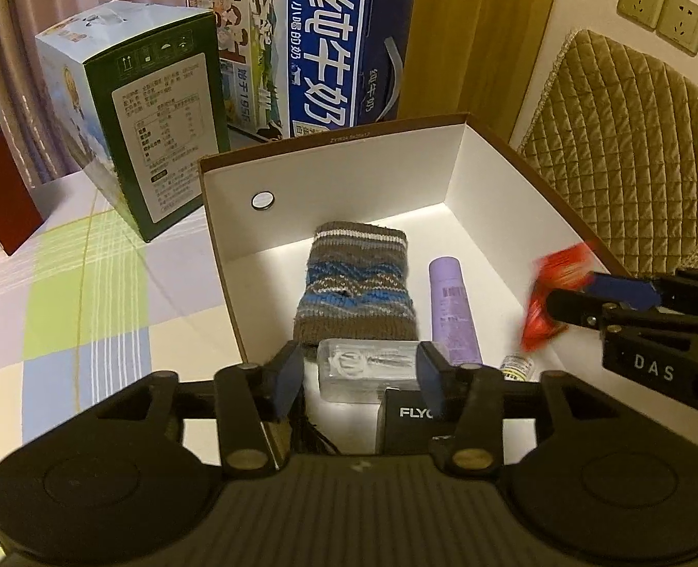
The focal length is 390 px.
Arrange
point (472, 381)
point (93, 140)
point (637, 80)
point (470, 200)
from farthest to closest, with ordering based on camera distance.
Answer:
1. point (637, 80)
2. point (470, 200)
3. point (93, 140)
4. point (472, 381)

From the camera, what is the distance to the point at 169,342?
29.8 centimetres

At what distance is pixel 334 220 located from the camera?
1.185 feet

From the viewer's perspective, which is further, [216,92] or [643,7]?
[643,7]

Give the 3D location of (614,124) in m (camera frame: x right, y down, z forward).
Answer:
(0.443, -0.259, 0.489)

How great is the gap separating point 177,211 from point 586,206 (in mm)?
652

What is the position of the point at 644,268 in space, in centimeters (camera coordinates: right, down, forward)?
(49.2, -1.5, 50.5)

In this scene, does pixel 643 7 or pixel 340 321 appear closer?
pixel 340 321

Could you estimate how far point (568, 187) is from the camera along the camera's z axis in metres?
0.614

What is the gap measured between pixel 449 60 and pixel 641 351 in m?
0.591

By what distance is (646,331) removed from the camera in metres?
0.126

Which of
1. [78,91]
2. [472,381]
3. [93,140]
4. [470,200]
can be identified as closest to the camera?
[472,381]

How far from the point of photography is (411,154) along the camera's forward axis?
331mm

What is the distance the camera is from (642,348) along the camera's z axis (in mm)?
119

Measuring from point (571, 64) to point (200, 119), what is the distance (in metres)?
0.602

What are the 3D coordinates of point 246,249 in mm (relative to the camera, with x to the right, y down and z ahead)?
(-94, -30, 343)

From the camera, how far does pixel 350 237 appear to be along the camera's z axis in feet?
1.129

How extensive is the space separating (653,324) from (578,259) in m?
0.078

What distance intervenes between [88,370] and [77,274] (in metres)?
0.116

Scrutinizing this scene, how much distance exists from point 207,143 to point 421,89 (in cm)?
39.6

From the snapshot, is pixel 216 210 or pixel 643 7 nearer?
pixel 216 210

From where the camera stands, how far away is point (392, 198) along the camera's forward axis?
1.212 ft

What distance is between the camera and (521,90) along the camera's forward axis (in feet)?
2.232
